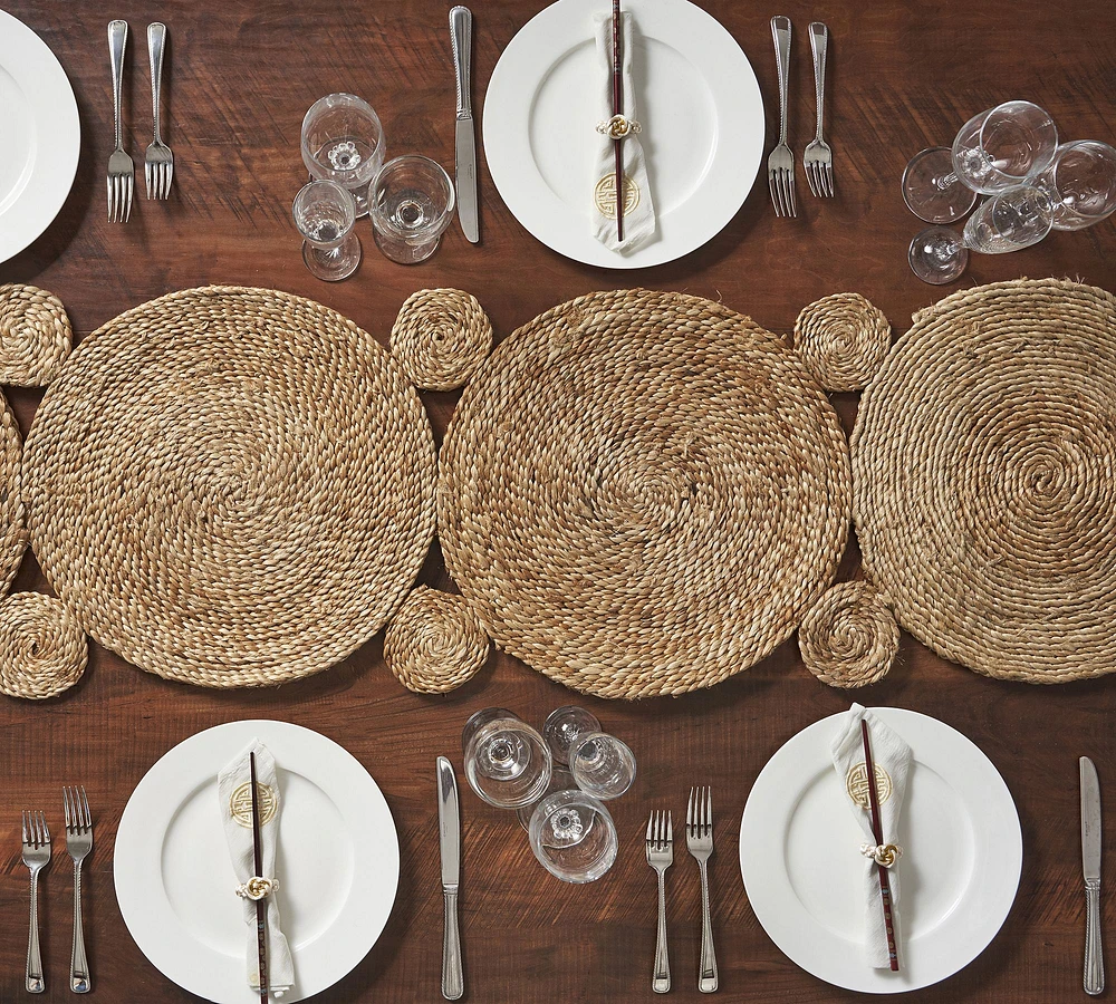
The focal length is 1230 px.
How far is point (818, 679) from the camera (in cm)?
118.4
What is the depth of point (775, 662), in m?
1.189
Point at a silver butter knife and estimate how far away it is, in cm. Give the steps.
Location: (1093, 875)
Endpoints: (1086, 756), (1095, 993)
Span in the image = sqrt((1095 - 1086)^2 + (993 - 756)^2) = 237 px
True span: about 22.9 cm
Distance = focal length * true span / span in the image = 1230 * 22.9 / 237 = 118.8 cm
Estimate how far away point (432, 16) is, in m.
1.168
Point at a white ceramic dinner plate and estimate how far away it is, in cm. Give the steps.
Location: (930, 866)
Endpoints: (740, 863), (1021, 850)
Span in the image = sqrt((1021 - 740)^2 + (863 - 850)^2) = 281 px
True span: about 26.9 cm
Distance = focal length * true span / span in the image = 1230 * 26.9 / 281 = 117.7 cm
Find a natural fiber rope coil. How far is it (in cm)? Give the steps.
Location: (642, 494)
Endpoints: (448, 561), (839, 424)
Span in the image = sqrt((839 - 448)^2 + (561 - 424)^2) = 414 px
True span: about 39.3 cm
Distance = focal length * true span / span in the image = 1230 * 39.3 / 414 = 116.8 cm
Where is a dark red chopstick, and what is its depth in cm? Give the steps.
Location: (878, 841)
Endpoints: (863, 718), (894, 971)
Span in the image = sqrt((894 - 863)^2 + (971 - 718)^2) = 255 px
True span: about 23.9 cm
Distance = focal length * true span / span in the image = 1230 * 23.9 / 255 = 115.3 cm
